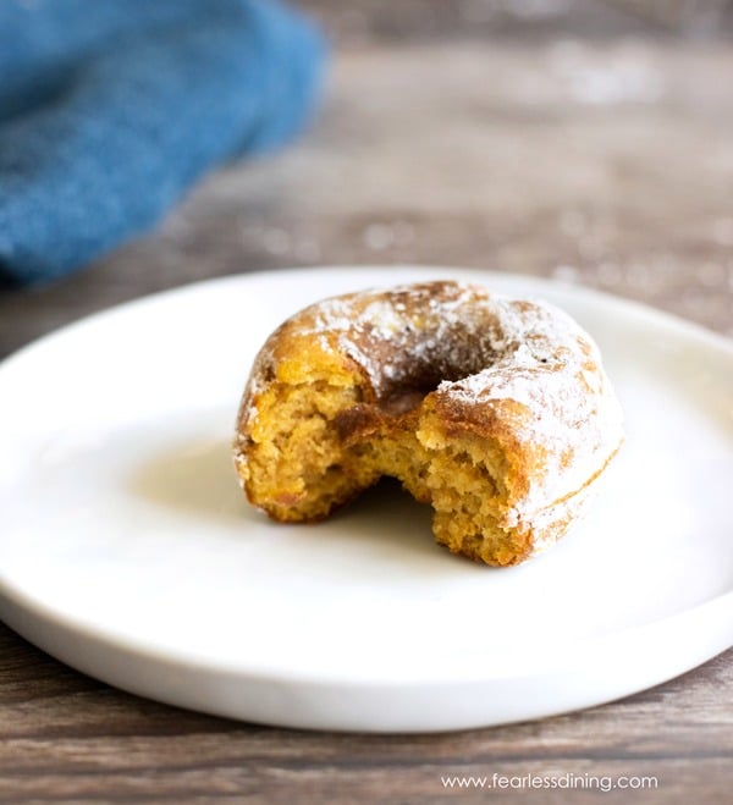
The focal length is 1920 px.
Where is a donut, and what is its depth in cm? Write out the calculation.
Location: (431, 413)
Endpoints: (241, 402), (622, 428)
Size in pixels = √((622 − 241)² + (428 − 402)²) = 382 px
Real size ≈ 7.3 cm
Depth = focal length × real size ÷ size in pixels = 1920 × 7.3 ÷ 382 = 36.7 cm
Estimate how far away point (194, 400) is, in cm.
41.8
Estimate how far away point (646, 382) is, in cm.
42.6
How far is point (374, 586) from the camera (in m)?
0.348
